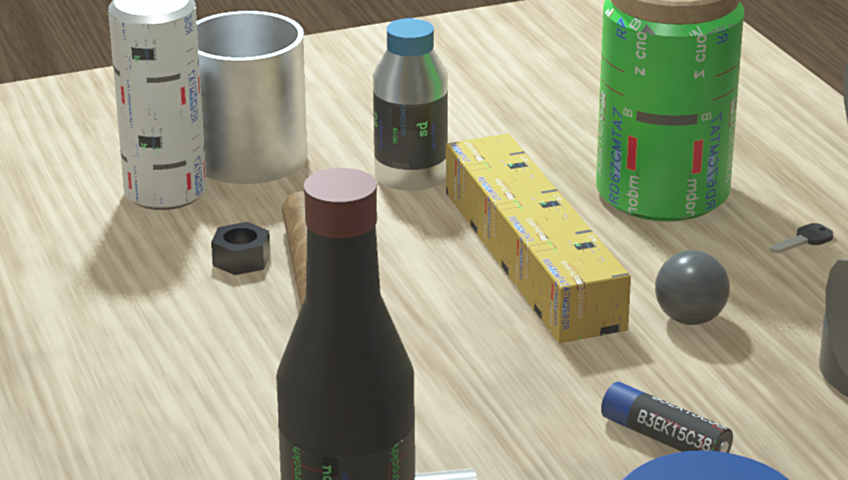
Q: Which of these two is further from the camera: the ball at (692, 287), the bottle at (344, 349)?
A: the ball
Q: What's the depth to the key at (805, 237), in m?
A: 1.29 metres
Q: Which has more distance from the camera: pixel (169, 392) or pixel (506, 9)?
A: pixel (506, 9)
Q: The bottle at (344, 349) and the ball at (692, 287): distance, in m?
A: 0.35 metres
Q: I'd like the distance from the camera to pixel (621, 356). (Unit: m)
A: 1.17 metres
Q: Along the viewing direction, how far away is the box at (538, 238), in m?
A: 1.22 metres
